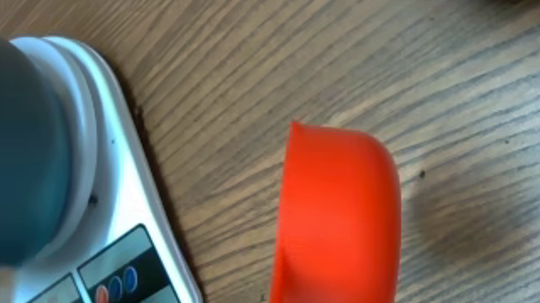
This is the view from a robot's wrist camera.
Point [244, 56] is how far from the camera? 12.1 inches
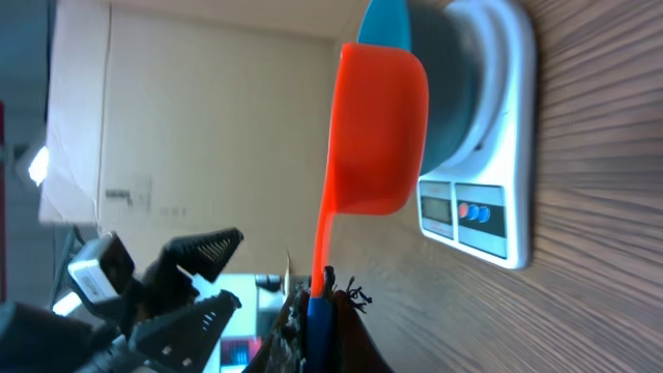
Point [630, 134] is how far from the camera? 7.1 inches
